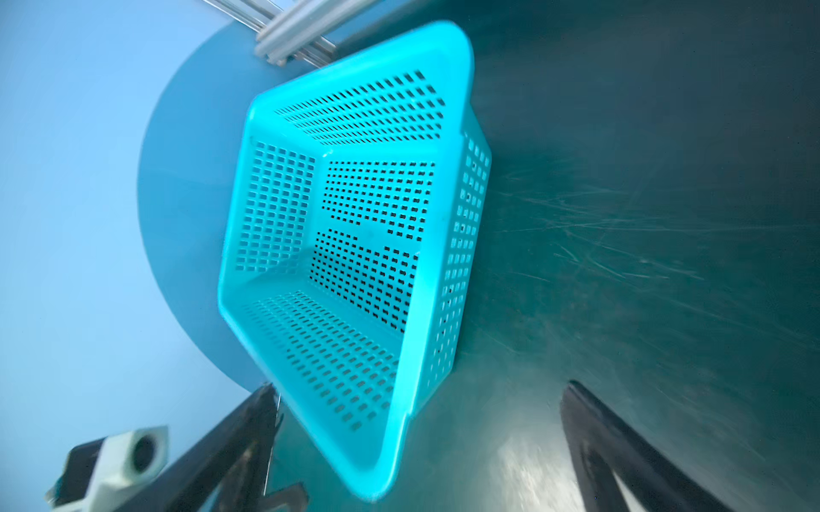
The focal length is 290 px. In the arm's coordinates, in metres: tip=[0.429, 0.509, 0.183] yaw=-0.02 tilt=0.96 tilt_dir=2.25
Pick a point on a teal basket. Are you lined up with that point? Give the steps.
Teal basket: at (355, 248)
Where the gripper would land if lowered straight down: (551, 352)
Offset right in the picture ≈ -0.227 m
Offset up in the picture ≈ 0.101 m
Picture right, in the arm's axes = (cos(yaw), sin(yaw)) = (cos(-0.02), sin(-0.02)) = (1.000, -0.020)
Picture up, in the arm's axes = (-sin(yaw), cos(yaw)) = (0.020, 1.000)
Move = offset right · picture right + offset up · picture up = -0.227 · (1.000, -0.020) + 0.101 · (0.020, 1.000) = (-0.225, 0.106) m
New position = tip + move = (0.429, 0.509) + (-0.225, 0.106) = (0.204, 0.615) m
Length of the move = √((-0.225)² + 0.106²) = 0.249 m
Lined up (within 0.02 m)? 0.249 ≥ 0.02, so no
